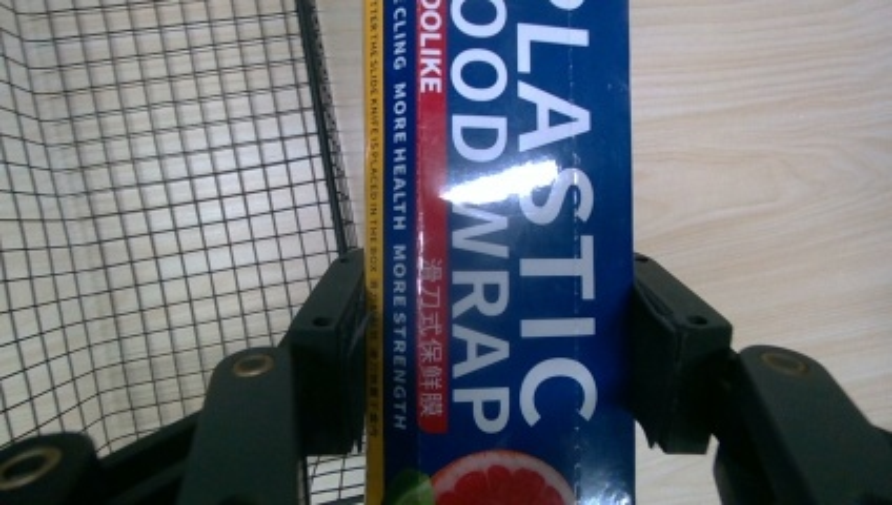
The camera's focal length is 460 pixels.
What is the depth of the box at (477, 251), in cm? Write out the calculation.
Real span: about 4.8 cm
Edges: (367, 251), (632, 251)
Span in pixels = 632 - 367 = 265 px
Distance from the camera = focal length * real span / span in pixels = 460 * 4.8 / 265 = 8.3 cm
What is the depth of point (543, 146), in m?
0.082
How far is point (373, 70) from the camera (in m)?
0.083
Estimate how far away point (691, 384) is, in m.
0.072
